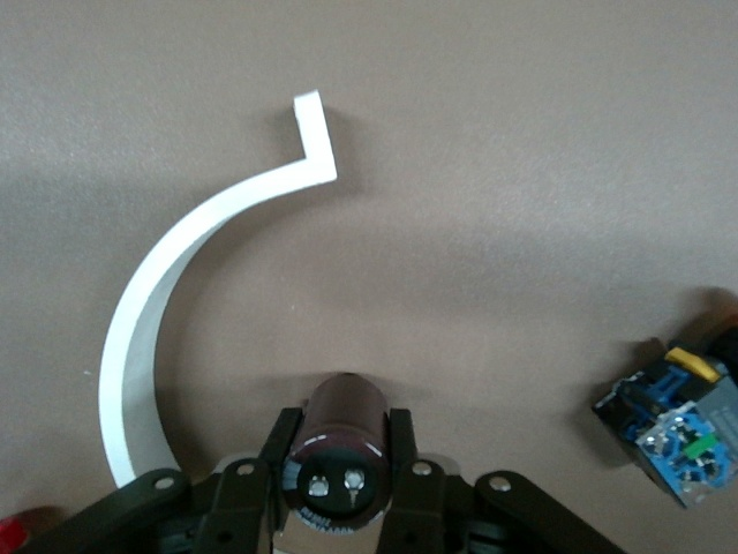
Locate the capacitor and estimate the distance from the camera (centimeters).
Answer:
(343, 429), 12.4 centimeters

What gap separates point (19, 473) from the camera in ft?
0.525

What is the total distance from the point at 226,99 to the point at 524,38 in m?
0.104

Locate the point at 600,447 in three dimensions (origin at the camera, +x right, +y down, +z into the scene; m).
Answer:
(0.092, 0.067, 0.180)

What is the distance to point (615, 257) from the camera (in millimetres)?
168

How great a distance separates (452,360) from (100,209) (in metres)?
0.134

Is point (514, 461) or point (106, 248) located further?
point (514, 461)

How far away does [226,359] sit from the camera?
0.160 m

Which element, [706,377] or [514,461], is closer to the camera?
[706,377]

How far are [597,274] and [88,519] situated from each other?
173 millimetres

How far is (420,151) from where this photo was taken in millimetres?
156

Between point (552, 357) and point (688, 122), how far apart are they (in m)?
0.100

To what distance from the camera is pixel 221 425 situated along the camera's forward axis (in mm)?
163

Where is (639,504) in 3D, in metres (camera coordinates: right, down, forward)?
(0.112, 0.093, 0.185)

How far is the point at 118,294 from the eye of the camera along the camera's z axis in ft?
0.504

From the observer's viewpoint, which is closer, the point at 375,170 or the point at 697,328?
the point at 375,170

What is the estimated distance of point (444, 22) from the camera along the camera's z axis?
150 millimetres

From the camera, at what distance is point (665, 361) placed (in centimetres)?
16.9
